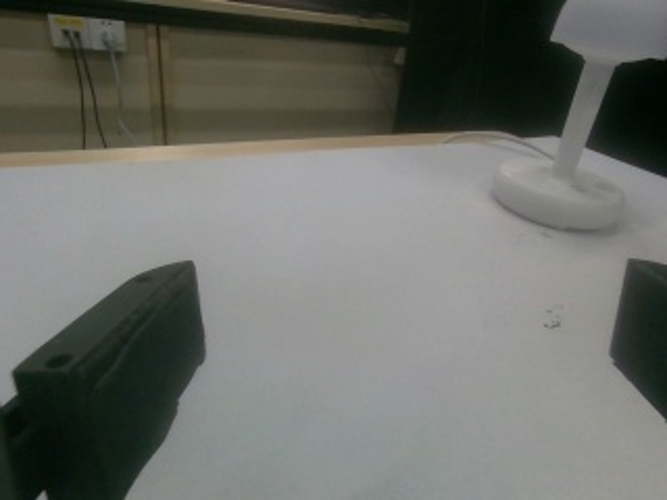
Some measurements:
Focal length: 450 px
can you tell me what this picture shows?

it shows a white tabletop with a white lamp on it, two dark gripper fingers at the sides, and a wall outlet with plugs in the background.

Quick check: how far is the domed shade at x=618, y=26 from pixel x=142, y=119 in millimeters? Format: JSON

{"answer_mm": 1380}

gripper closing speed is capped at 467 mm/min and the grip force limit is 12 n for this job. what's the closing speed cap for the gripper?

the closing speed is capped at 467 mm/min.

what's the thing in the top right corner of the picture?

it's a white lamp with a round base.

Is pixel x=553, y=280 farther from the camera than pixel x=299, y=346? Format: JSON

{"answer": true}

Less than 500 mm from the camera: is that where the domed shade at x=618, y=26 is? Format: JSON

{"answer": true}

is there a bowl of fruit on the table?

no, there's no bowl of fruit on the table.

